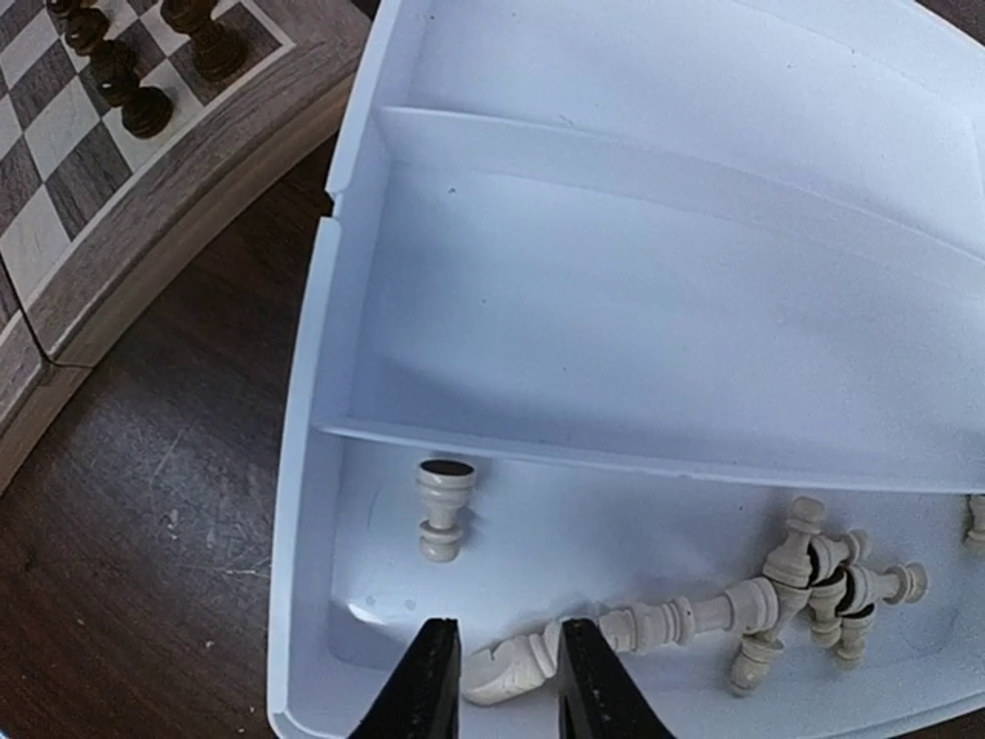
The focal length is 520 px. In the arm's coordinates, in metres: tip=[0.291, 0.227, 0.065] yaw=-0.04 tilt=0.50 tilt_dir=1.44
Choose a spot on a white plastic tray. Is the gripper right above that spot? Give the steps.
White plastic tray: pixel (648, 254)
Where the gripper would land: (499, 569)
Error right in the picture ≈ 0.046 m
Error up in the picture ≈ 0.092 m
Picture right, in the arm's axes = (cos(yaw), sin(yaw)) = (cos(-0.04), sin(-0.04)) = (0.999, -0.040)
Picture up, in the arm's axes = (-sin(yaw), cos(yaw)) = (0.040, 0.999)
Move = error right × picture right + error up × picture up = 0.046 × (0.999, -0.040) + 0.092 × (0.040, 0.999) = (0.050, 0.090) m
New position = tip + move = (0.291, 0.227) + (0.050, 0.090) = (0.341, 0.317) m
Length of the move = √(0.050² + 0.090²) = 0.103 m
Lined up (within 0.02 m)? 0.103 ≥ 0.02, so no
